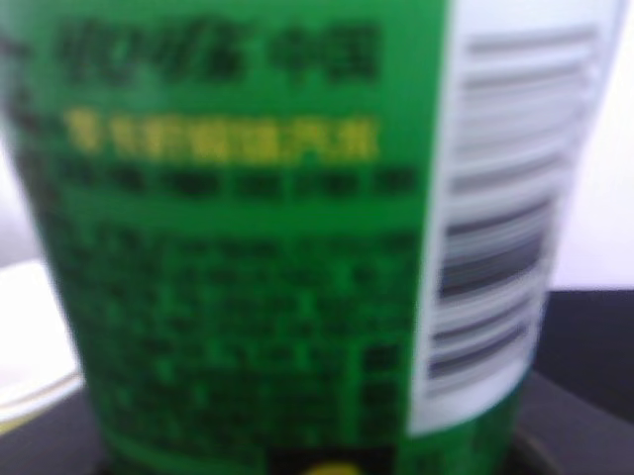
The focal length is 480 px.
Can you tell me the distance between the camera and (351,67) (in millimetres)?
41

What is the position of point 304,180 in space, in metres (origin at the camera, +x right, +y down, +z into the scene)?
(-0.001, -0.004, 0.044)

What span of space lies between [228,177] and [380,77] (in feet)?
0.053

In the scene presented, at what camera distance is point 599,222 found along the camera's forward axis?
10.82 inches

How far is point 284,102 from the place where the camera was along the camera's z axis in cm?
4.2

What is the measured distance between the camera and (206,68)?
4.1cm

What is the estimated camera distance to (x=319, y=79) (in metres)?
0.041

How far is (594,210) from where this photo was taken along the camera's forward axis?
27.7 cm

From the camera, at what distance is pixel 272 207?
0.045 m

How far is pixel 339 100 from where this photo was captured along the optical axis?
0.042 m

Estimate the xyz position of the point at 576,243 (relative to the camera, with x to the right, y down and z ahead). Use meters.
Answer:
(0.141, 0.013, 0.269)

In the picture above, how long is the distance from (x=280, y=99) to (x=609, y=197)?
11.36 inches

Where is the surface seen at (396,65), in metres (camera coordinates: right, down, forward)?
(0.007, -0.013, 0.042)

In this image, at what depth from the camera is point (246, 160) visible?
43 millimetres
